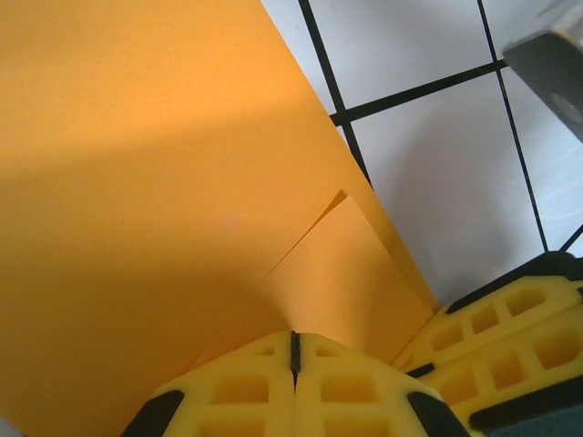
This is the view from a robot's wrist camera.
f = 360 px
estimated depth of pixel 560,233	19 centimeters
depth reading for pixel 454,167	14 centimeters
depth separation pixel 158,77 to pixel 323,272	2 centimeters
